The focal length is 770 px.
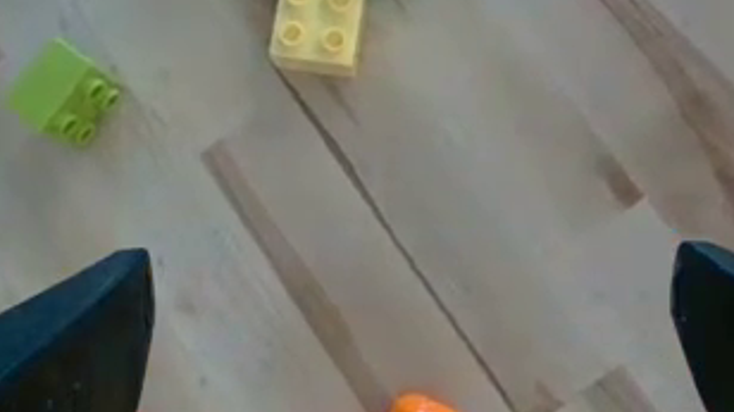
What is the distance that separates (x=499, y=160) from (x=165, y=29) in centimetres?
14.3

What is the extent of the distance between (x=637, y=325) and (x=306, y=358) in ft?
0.40

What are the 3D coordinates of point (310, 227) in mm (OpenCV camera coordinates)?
(-21, 8, 300)

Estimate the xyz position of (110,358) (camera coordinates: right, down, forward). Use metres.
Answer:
(-0.030, 0.018, 0.092)

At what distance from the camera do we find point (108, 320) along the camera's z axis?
0.09 meters

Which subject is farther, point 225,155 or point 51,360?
point 225,155

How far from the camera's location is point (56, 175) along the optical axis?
12.05 inches

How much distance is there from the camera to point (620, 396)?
0.29m

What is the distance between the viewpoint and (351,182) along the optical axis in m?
0.30

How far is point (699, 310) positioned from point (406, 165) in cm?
20.1

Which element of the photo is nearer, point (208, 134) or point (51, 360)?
point (51, 360)

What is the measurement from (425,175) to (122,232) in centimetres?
11.9

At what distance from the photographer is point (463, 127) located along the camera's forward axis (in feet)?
0.99

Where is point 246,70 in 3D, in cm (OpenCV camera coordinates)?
(-4.8, -5.4, 30.7)

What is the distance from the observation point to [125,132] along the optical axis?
1.006 ft

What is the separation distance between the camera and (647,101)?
29.9 centimetres

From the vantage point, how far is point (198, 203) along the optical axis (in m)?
0.30

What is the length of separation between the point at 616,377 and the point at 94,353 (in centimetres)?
24.0

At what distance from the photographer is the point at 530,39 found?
30.4cm

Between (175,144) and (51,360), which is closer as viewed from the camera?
(51,360)

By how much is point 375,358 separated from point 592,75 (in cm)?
13.7
